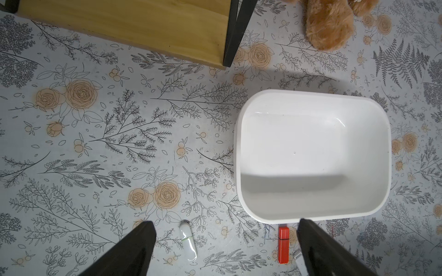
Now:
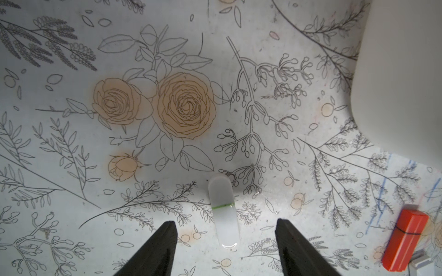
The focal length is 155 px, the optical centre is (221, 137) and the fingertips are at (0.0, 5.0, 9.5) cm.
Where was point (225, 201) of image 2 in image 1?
[188, 236]
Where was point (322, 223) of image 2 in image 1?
[240, 241]
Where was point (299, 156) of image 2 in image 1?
[220, 208]
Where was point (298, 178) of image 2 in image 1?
[222, 219]
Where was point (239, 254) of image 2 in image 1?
[198, 266]
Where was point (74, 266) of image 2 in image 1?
out of view
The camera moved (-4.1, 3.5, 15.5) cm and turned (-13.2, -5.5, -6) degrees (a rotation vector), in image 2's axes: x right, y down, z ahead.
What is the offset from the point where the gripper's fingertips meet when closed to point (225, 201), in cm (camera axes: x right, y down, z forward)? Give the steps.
Match in image 1: (188, 236)
Lens distortion: small
With the camera's turn undone = (188, 236) rotated by (13.2, 5.5, 6) degrees = (199, 188)
Parallax in x = 199 - 225 = -26 px
Pixels from centre = 199 - 221 = -22 px
Depth = (focal length * move right - pixels from centre * move ahead) / parallax = (155 * (-4.1) - (-22) * 15.5) / (-26) = (-635.5 - (-341)) / (-26) = -294.5 / (-26) = 11.3 cm
Right of the camera ~ 0.3 cm
Down from the camera ~ 4.4 cm
Offset = (right, down, depth) - fingertips = (0.3, 4.4, 11.3) - (0.0, 5.0, 9.5) = (0.3, -0.6, 1.8) cm
Would closing now pinch that exact spot? no
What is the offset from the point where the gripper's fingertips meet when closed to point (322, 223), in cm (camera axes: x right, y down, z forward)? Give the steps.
Match in image 1: (240, 241)
Lens distortion: small
With the camera's turn undone = (240, 241) rotated by (13.2, 5.5, 6) degrees = (244, 198)
Parallax in x = 244 - 322 = -78 px
Pixels from centre = 244 - 221 = 23 px
Depth = (focal length * move right - pixels from centre * move ahead) / parallax = (155 * (-4.1) - 23 * 15.5) / (-78) = (-635.5 - 356.5) / (-78) = -992 / (-78) = 12.7 cm
Right of the camera ~ 8.3 cm
Down from the camera ~ 6.6 cm
Offset = (right, down, depth) - fingertips = (8.3, 6.6, 12.7) - (0.0, 5.0, 9.5) = (8.3, 1.6, 3.2) cm
Would closing now pinch that exact spot? no
